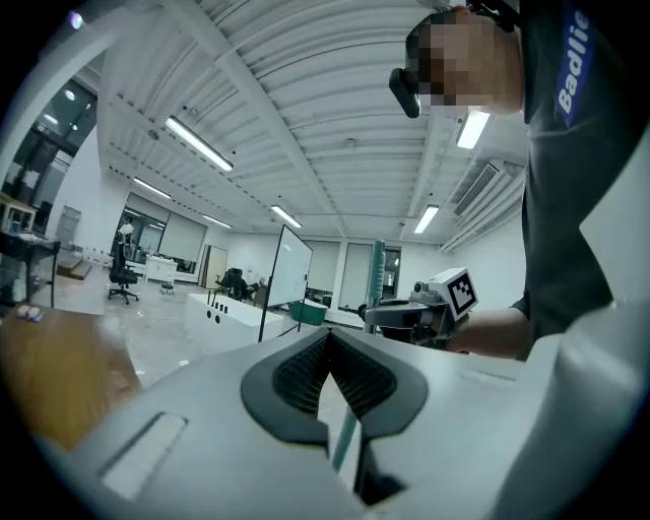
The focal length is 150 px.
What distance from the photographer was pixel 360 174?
224.3 centimetres

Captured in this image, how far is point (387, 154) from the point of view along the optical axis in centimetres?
175.0

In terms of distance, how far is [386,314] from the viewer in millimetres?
213

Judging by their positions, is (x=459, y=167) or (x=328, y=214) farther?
(x=328, y=214)

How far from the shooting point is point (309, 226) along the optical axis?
473.1 centimetres

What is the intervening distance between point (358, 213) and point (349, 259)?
1.619 meters

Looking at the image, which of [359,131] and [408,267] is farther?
[408,267]

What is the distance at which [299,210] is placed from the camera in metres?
3.968

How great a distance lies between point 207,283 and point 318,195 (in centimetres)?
460.0

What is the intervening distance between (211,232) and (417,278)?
271.47 inches

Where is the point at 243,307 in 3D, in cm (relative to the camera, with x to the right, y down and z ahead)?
(-127.6, 82.1, 208.5)

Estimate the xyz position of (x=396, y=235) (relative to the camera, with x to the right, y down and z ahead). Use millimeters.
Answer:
(2048, -542, 4256)

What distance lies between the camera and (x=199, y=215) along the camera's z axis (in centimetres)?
440.2

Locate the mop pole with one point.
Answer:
(376, 268)

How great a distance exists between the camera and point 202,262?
14.803ft

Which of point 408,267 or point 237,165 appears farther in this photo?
point 408,267

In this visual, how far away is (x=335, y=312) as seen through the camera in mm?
4383

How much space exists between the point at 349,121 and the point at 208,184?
3483 mm
